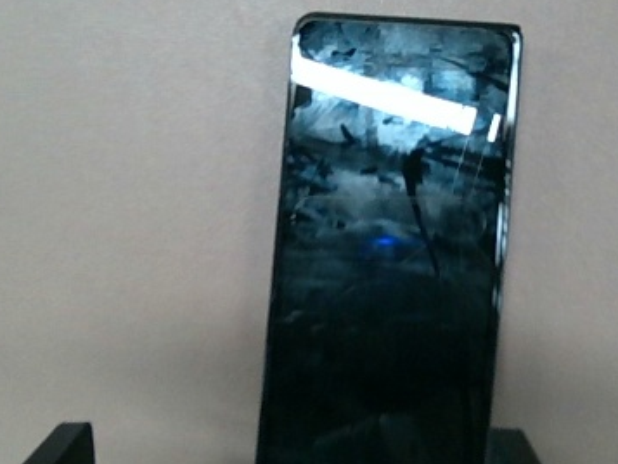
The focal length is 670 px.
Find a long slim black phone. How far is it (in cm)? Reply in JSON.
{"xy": [400, 103], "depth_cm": 19.7}
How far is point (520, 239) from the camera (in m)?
0.214
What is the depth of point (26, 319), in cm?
22.4
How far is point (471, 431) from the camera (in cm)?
19.5
